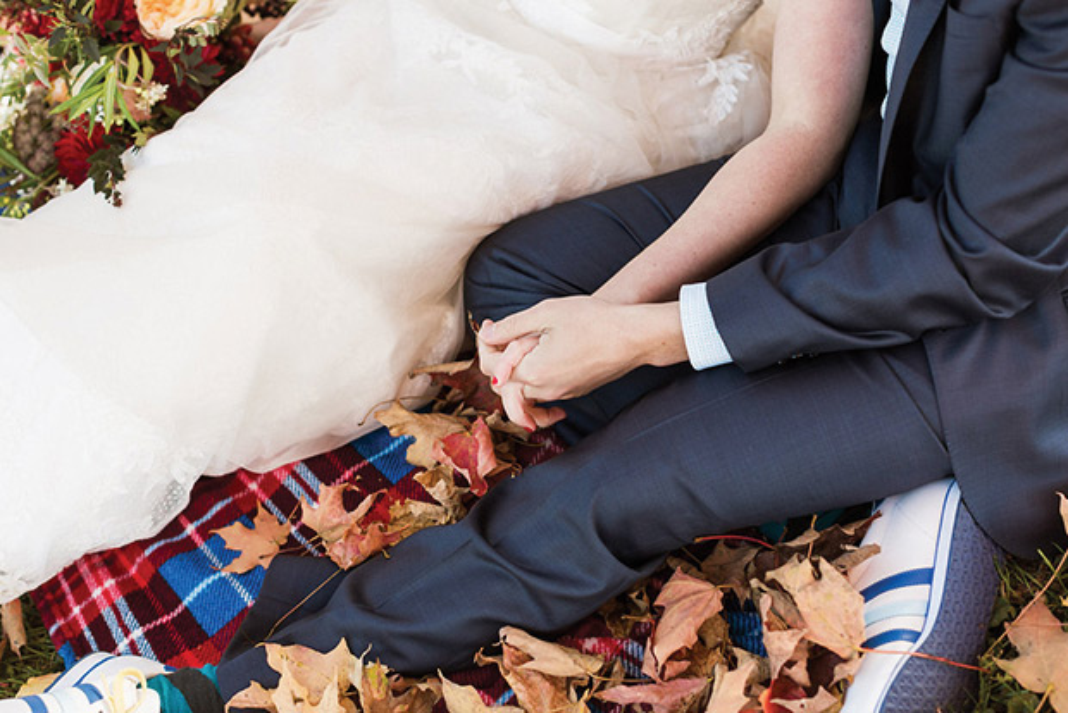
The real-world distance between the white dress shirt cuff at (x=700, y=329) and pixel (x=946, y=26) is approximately 0.32 metres.
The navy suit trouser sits 1.29 metres from the camera.
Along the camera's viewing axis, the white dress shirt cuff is 1.29 metres out.
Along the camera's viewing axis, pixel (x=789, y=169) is 1.41 metres out.
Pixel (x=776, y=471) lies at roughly 1.26 metres from the camera.
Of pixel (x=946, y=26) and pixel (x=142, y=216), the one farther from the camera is pixel (x=142, y=216).
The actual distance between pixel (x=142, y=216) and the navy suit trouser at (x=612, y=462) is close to 0.51 metres.
